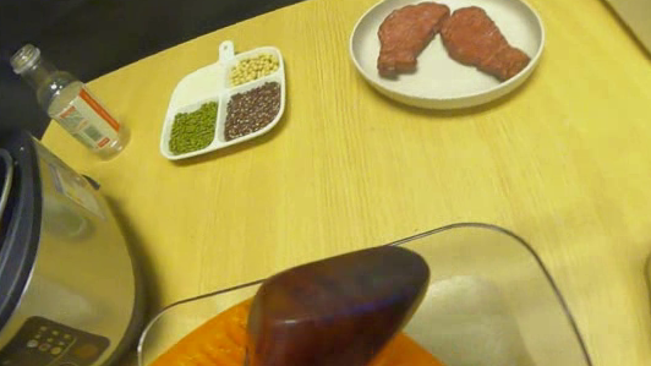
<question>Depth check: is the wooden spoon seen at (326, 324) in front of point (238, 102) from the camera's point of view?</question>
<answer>yes</answer>
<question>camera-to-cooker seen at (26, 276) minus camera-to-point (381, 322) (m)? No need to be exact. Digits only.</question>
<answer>0.12</answer>
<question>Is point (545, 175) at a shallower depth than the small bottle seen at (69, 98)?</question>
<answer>yes</answer>
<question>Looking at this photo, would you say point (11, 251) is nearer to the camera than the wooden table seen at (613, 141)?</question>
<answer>yes</answer>
